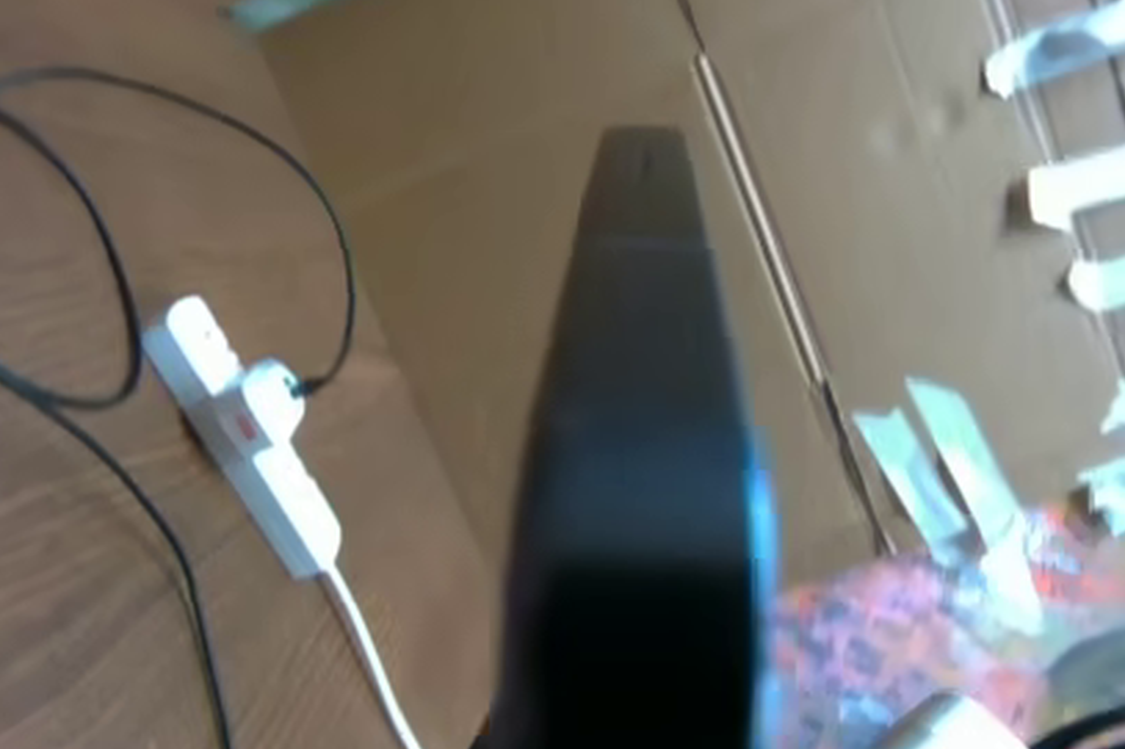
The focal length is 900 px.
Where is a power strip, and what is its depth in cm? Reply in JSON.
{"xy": [241, 407], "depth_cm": 56.7}
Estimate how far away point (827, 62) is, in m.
0.944
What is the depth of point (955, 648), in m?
1.067
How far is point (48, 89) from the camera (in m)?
0.570
